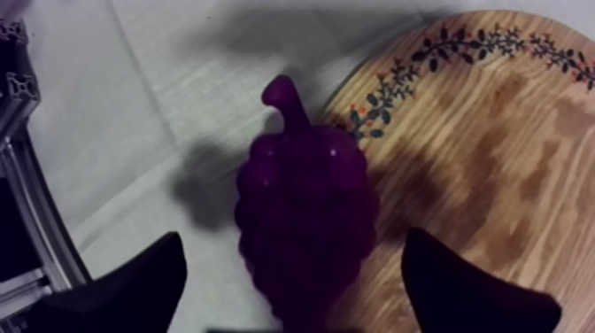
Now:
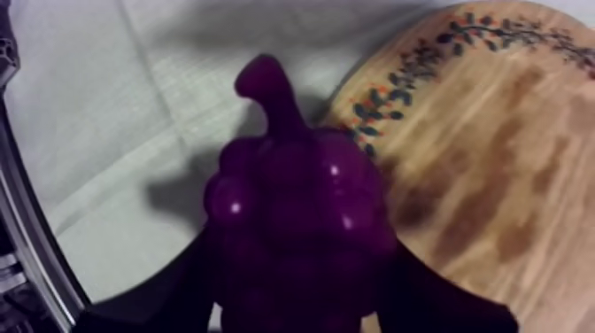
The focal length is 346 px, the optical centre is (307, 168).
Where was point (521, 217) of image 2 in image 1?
[511, 224]
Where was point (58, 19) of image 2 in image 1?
[74, 57]
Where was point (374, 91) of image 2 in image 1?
[353, 112]
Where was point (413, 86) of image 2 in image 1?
[391, 104]
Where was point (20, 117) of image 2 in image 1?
[45, 145]
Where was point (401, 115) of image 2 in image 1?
[381, 133]
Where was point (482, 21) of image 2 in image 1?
[456, 35]
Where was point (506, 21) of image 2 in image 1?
[481, 32]
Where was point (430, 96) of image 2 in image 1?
[409, 113]
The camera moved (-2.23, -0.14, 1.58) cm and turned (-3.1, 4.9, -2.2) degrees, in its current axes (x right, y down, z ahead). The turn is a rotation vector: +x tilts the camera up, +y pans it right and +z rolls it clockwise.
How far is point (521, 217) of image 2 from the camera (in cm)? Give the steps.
Same point in image 1: (511, 224)
Lens distortion: too large to triangulate
Estimated depth ≈ 17.7 cm
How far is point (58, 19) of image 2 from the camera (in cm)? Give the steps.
Same point in image 1: (74, 57)
Lens distortion: too large to triangulate
Estimated depth ≈ 17.4 cm
